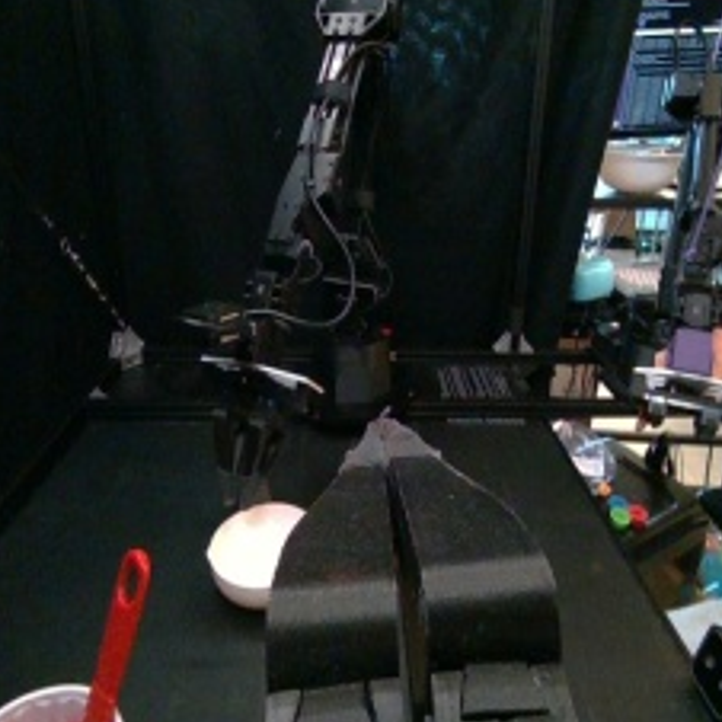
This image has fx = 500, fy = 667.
i need the depth for pixel (142, 263)
(Unit: inches)
Approximately 38.0 in
What distance separates pixel (493, 177) from the camera? (Unit: inches)
Approximately 36.7 in
Work out how far pixel (212, 135) is from the camera's viewpoint. (Unit: inches)
Approximately 36.0 in
Now find how far pixel (212, 135) is from pixel (273, 65). (Unit: inches)
Approximately 5.7 in
Distance of pixel (273, 65) from the lens? (Unit: inches)
Approximately 34.8 in
Along the viewing direction, how far away is pixel (158, 78)? (Unit: inches)
Approximately 34.8 in
How far away from the viewer does pixel (480, 23) sit? (Unit: inches)
Approximately 34.2 in
depth of pixel (193, 234)
(Unit: inches)
Approximately 37.8 in
